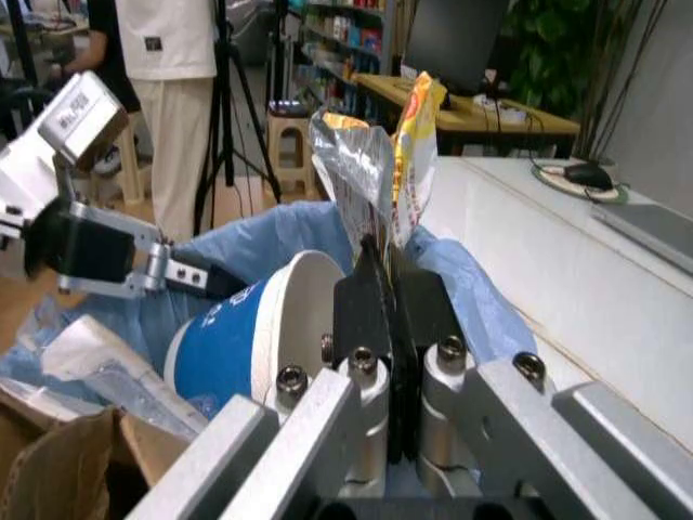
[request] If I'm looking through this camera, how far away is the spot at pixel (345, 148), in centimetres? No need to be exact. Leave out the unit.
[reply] 14
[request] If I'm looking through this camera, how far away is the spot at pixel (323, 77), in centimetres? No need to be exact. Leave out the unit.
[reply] 386
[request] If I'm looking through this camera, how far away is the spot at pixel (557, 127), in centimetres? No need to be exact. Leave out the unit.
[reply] 163
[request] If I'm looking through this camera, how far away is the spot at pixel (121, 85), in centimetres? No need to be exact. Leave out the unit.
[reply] 212
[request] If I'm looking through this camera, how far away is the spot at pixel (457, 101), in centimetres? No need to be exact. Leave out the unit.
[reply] 172
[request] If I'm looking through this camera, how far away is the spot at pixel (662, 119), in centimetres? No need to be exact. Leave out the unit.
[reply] 217
